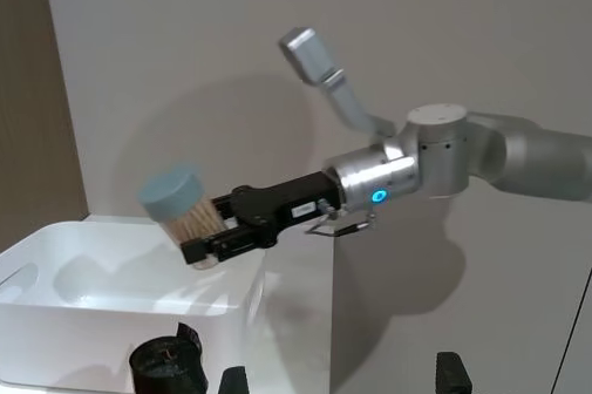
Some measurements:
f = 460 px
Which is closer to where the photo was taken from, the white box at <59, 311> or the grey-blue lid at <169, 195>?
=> The grey-blue lid
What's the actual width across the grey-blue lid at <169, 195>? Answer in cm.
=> 4.8 cm
